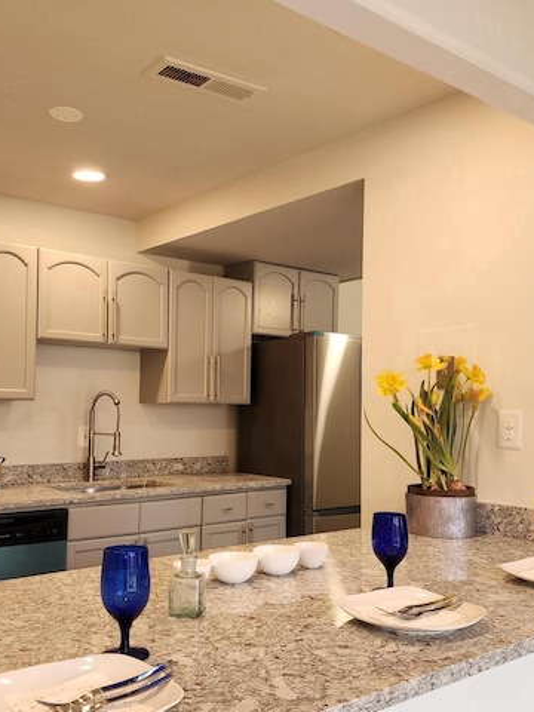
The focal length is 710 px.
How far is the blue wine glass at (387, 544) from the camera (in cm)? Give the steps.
Opposite edges: (388, 511), (388, 587)
True size ~ 16.5 cm
Size in pixels = 587 - 511 = 76 px
Distance from the camera = focal length * true size / size in pixels = 710 * 16.5 / 76 = 154.1 cm
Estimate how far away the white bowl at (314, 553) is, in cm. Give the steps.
Opposite edges: (296, 546), (328, 546)
True size ~ 8.1 cm
Size in pixels = 328 - 296 = 32 px
Distance from the camera = focal length * true size / size in pixels = 710 * 8.1 / 32 = 179.7 cm
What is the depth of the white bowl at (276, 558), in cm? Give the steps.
Opposite edges: (253, 551), (300, 551)
True size ~ 11.1 cm
Size in pixels = 300 - 253 = 47 px
Distance from the camera = focal length * true size / size in pixels = 710 * 11.1 / 47 = 167.7 cm
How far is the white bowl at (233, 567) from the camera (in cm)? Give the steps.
Opposite edges: (208, 560), (258, 560)
True size ~ 11.3 cm
Size in pixels = 258 - 208 = 50 px
Distance from the camera = focal length * true size / size in pixels = 710 * 11.3 / 50 = 160.5 cm
